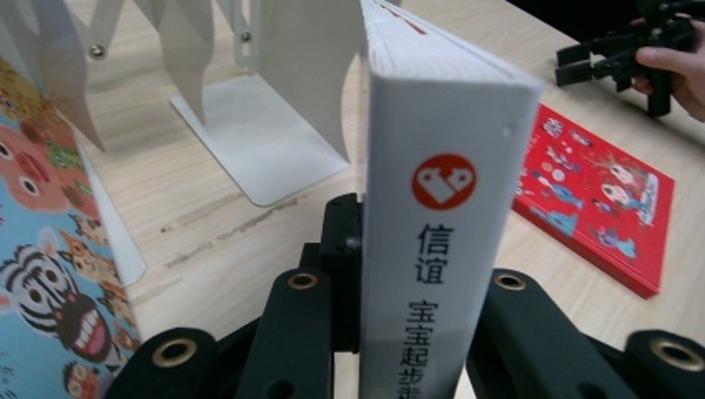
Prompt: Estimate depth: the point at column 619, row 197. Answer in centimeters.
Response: Around 32.8 cm

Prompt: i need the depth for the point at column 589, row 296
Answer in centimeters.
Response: Around 26.0 cm

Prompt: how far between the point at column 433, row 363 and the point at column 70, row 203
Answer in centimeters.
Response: Around 20.5 cm

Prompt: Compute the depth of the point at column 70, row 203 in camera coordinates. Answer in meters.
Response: Around 0.187 m

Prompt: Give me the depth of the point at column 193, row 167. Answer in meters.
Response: Around 0.254 m

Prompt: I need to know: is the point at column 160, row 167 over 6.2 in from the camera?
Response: Yes

